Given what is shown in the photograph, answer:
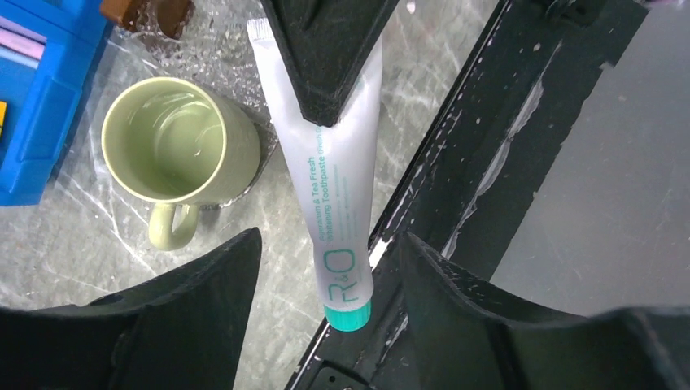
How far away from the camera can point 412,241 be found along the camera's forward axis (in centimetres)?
12.7

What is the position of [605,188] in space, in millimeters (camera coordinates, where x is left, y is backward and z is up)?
(-263, -350, 8)

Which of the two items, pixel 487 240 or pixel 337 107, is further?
pixel 487 240

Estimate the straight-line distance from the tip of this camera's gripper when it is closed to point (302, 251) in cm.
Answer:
20.4

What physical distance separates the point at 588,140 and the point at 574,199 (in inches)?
2.36

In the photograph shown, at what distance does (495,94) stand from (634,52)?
146 mm

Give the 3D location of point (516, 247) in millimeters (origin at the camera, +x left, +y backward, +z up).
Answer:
(-172, -348, -50)

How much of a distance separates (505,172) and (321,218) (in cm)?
25.7

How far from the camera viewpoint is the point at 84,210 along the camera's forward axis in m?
0.34

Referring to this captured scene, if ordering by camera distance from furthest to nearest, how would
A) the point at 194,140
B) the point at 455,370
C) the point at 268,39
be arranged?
the point at 194,140 > the point at 268,39 > the point at 455,370

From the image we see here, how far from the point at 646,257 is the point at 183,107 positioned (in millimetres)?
482

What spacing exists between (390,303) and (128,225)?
26.9cm

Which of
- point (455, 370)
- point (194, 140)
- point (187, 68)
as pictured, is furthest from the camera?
point (194, 140)

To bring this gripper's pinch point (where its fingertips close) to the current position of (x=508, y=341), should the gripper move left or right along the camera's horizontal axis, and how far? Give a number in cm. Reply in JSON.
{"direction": "right", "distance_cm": 3.1}

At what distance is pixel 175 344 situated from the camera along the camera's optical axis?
75mm

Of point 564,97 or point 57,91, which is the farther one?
point 564,97

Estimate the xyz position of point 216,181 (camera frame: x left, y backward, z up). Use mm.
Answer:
(94, -258, 12)

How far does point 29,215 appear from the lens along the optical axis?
338mm

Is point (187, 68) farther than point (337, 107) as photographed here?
Yes

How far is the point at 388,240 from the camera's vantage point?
1.141ft

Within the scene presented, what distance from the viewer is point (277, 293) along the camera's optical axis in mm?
348

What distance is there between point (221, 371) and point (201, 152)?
27.2 centimetres

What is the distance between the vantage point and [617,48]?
34.4cm

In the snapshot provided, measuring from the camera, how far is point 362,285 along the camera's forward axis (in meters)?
0.18

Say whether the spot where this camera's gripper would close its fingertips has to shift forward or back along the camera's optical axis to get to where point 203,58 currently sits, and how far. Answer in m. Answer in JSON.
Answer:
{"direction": "forward", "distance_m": 0.123}

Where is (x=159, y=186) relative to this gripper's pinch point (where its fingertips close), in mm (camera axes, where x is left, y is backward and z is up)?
(145, -136, 26)

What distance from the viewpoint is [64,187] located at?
0.34m
